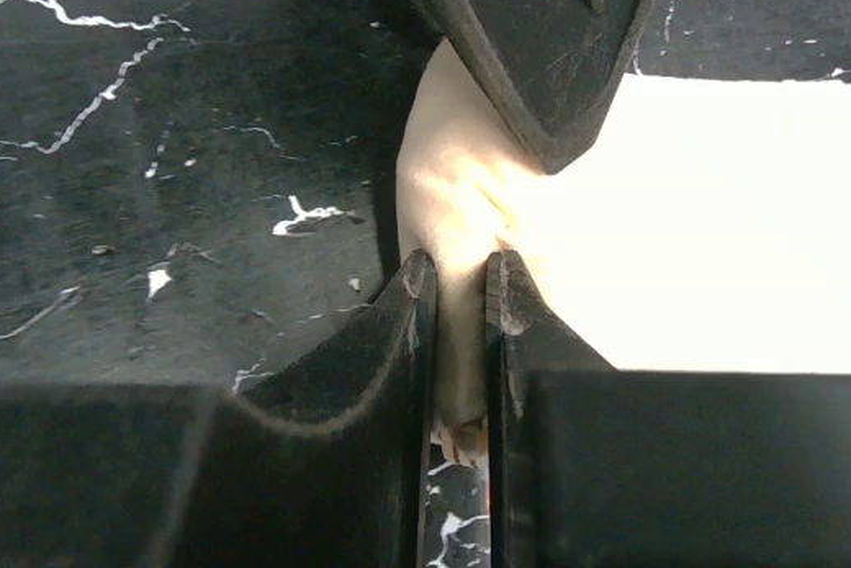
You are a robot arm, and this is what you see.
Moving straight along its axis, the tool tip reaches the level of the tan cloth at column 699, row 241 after 0.02 meters.
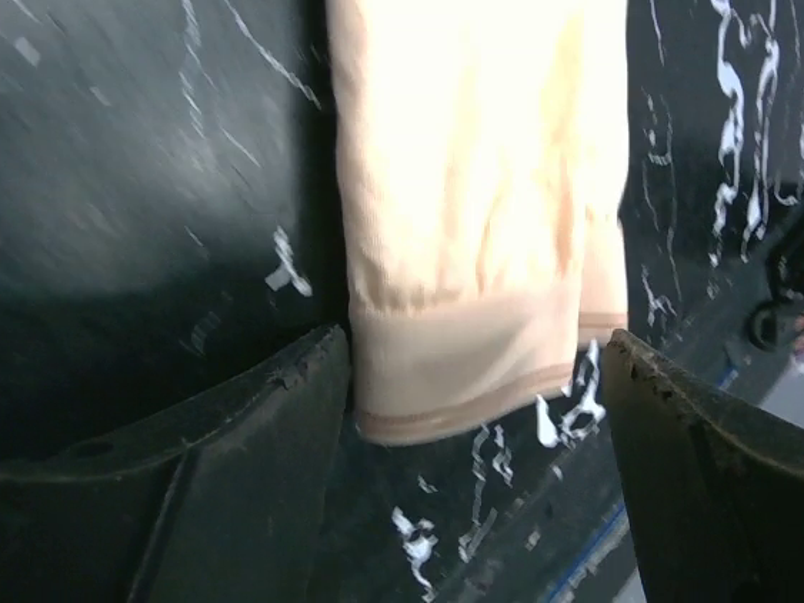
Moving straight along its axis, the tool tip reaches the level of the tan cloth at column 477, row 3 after 0.05 meters.
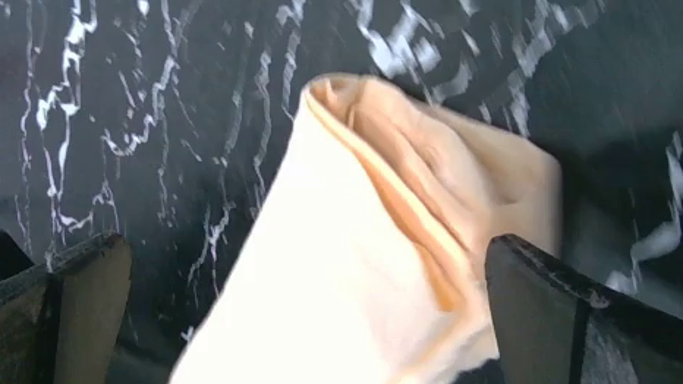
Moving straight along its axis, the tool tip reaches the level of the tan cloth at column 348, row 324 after 0.02 meters.
